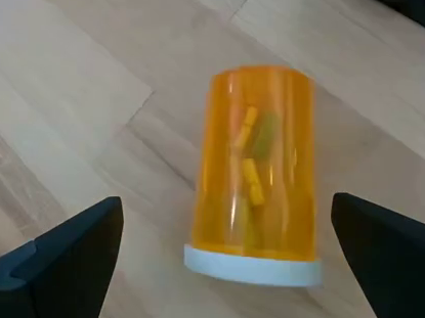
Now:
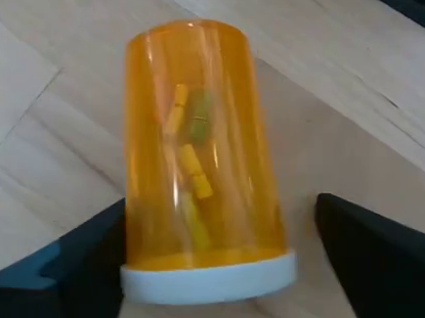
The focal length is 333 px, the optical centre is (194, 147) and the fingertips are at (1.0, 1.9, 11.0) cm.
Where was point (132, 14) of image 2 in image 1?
[214, 47]
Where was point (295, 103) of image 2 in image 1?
[348, 128]
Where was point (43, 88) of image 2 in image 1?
[140, 107]
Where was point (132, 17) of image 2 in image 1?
[213, 50]
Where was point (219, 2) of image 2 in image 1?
[286, 35]
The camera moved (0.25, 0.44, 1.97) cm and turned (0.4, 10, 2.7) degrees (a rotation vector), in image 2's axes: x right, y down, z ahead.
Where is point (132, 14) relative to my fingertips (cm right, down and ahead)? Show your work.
Same point in image 1: (214, 47)
Lens distortion: small
With the camera's turn undone = (214, 47) rotated by (-0.4, -10, -2.7) degrees = (151, 49)
Parallax in y = 49 − 14 = 35 px
Pixels from centre = 49 − 147 = -98 px
Depth = (focal length × move down − pixels from centre × move ahead) ÷ parallax = (333 × 0.44 − (-98) × 1.97) ÷ 35 = (146.52 − (-193.06)) ÷ 35 = 339.58 ÷ 35 = 9.7 cm
Right of the camera = (x − centre x) × depth ÷ focal length = (132 − 194) × 9.7 ÷ 333 = -1.8 cm
Down from the camera = (y − centre y) × depth ÷ focal length = (14 − 147) × 9.7 ÷ 333 = -3.9 cm
Offset = (right, down, depth) − fingertips = (-1.8, -3.9, 9.7) − (1.0, 1.9, 11.0) = (-2.8, -5.8, -1.3) cm
Would closing now pinch that exact spot? no
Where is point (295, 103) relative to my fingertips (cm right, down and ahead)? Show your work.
Same point in image 1: (348, 128)
Lens distortion: small
With the camera's turn undone = (348, 128) rotated by (-0.4, -10, -2.7) degrees = (281, 126)
Parallax in y = 126 − 103 = 23 px
Pixels from centre = 126 − 147 = -21 px
Depth = (focal length × move down − pixels from centre × move ahead) ÷ parallax = (333 × 0.44 − (-21) × 1.97) ÷ 23 = (146.52 − (-41.37)) ÷ 23 = 187.89 ÷ 23 = 8.2 cm
Right of the camera = (x − centre x) × depth ÷ focal length = (295 − 194) × 8.2 ÷ 333 = 2.5 cm
Down from the camera = (y − centre y) × depth ÷ focal length = (103 − 147) × 8.2 ÷ 333 = -1.1 cm
Offset = (right, down, depth) − fingertips = (2.5, -1.1, 8.2) − (1.0, 1.9, 11.0) = (1.5, -3.0, -2.8) cm
Would closing now pinch that exact spot? no
